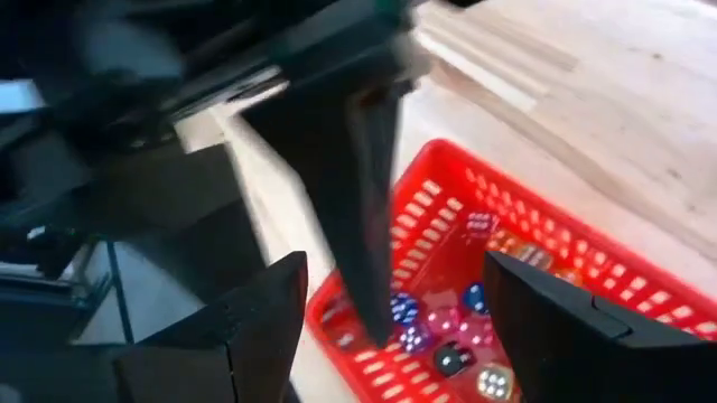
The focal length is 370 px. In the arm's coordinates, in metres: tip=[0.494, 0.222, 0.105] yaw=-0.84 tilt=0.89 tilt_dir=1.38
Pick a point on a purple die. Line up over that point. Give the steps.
Purple die: pixel (415, 339)
Going straight down, the gripper lands at: (401, 263)
Offset right in the image ~ -0.046 m (measured parallel to the ground, though from here the point appears right of the landing spot)
Offset up in the image ~ -0.026 m
Image right, in the arm's axes = (cos(yaw), sin(yaw)) = (cos(-0.84), sin(-0.84)) = (0.667, -0.745)
Image up, in the arm's axes = (-sin(yaw), cos(yaw)) = (0.745, 0.667)
Move = offset right * image right + offset up * image up = -0.046 * (0.667, -0.745) + (-0.026) * (0.745, 0.667) = (-0.050, 0.017) m
New position = tip + move = (0.494, 0.222) + (-0.050, 0.017) = (0.444, 0.239) m
Distance to move = sqrt((-0.050)**2 + 0.017**2) = 0.053 m
Already lined up (within 0.02 m)? 0.053 >= 0.02, so no
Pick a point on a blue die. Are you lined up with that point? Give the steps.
Blue die: pixel (474, 296)
Going straight down, the gripper lands at: (401, 263)
Offset right in the image ~ -0.012 m (measured parallel to the ground, though from here the point appears right of the landing spot)
Offset up in the image ~ -0.005 m
Image right, in the arm's axes = (cos(yaw), sin(yaw)) = (cos(-0.84), sin(-0.84)) = (0.667, -0.745)
Image up, in the arm's axes = (-sin(yaw), cos(yaw)) = (0.745, 0.667)
Move = offset right * image right + offset up * image up = -0.012 * (0.667, -0.745) + (-0.005) * (0.745, 0.667) = (-0.012, 0.006) m
New position = tip + move = (0.494, 0.222) + (-0.012, 0.006) = (0.482, 0.228) m
Distance to move = sqrt((-0.012)**2 + 0.006**2) = 0.013 m
Lined up (within 0.02 m)? 0.013 < 0.02, so yes
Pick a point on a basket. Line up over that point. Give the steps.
Basket: pixel (449, 188)
Going straight down, the gripper lands at: (401, 263)
Offset right in the image ~ -0.015 m (measured parallel to the ground, though from here the point appears right of the landing spot)
Offset up in the image ~ 0.049 m
Image right, in the arm's axes = (cos(yaw), sin(yaw)) = (cos(-0.84), sin(-0.84)) = (0.667, -0.745)
Image up, in the arm's axes = (-sin(yaw), cos(yaw)) = (0.745, 0.667)
Move = offset right * image right + offset up * image up = -0.015 * (0.667, -0.745) + 0.049 * (0.745, 0.667) = (0.027, 0.044) m
New position = tip + move = (0.494, 0.222) + (0.027, 0.044) = (0.521, 0.266) m
Distance to move = sqrt(0.027**2 + 0.044**2) = 0.052 m
Already lined up (within 0.02 m)? 0.052 >= 0.02, so no
